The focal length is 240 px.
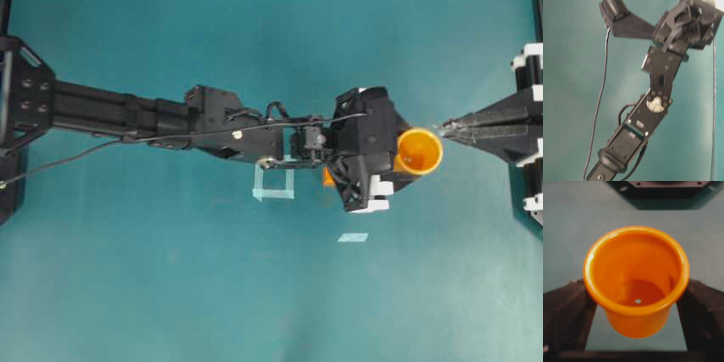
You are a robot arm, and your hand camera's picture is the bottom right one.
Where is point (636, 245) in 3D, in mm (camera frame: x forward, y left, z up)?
(134, -2, 14)

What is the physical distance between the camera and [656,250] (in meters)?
0.13

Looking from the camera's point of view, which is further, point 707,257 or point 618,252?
point 707,257

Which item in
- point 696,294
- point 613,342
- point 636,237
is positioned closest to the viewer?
point 696,294

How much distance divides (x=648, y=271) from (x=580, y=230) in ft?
0.41

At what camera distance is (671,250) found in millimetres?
124

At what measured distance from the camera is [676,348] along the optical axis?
181mm

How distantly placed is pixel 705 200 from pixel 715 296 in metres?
0.18

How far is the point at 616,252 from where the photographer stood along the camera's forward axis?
5.30 inches

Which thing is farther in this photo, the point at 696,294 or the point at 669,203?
the point at 669,203

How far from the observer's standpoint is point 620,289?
155mm

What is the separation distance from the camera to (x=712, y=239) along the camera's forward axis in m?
0.23

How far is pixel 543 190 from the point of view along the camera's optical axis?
0.28 meters

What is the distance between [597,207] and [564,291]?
175 millimetres

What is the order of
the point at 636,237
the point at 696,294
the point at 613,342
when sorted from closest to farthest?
1. the point at 696,294
2. the point at 636,237
3. the point at 613,342

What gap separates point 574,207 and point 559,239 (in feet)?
0.14

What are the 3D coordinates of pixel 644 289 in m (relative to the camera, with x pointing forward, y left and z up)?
(0.156, -0.007, -0.011)

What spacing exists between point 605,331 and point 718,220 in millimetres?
153

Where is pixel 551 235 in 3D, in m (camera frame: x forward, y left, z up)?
(0.248, 0.085, 0.038)

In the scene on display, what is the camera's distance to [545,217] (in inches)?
10.19

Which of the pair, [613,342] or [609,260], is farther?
[613,342]

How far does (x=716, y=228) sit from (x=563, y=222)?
0.517ft

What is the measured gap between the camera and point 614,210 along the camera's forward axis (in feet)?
0.83
